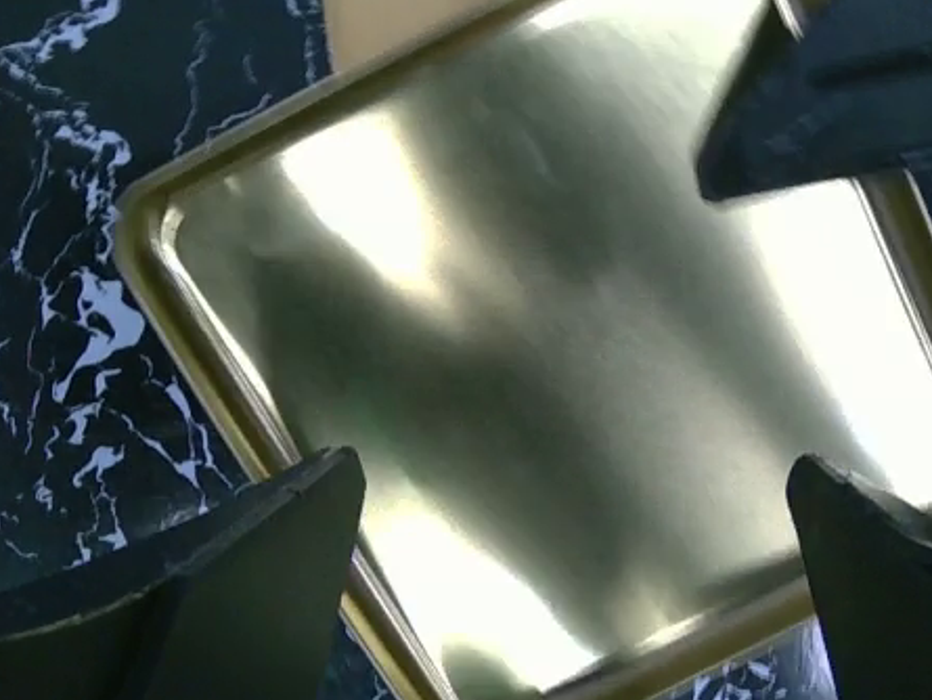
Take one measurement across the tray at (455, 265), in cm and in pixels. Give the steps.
Physical span ≈ 17.6 cm
Opposite edges: (434, 39), (730, 657)
Span in pixels = √((730 - 434)² + (657 - 39)²) = 685 px
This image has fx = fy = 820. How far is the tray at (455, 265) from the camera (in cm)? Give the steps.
Depth = focal length × physical span / span in pixels = 820 × 17.6 / 685 = 21.1 cm
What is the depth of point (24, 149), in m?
0.35
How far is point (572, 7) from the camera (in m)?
0.20
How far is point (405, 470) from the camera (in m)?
0.22
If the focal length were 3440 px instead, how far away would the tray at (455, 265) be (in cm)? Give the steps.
Depth = focal length × physical span / span in pixels = 3440 × 17.6 / 685 = 88.4 cm
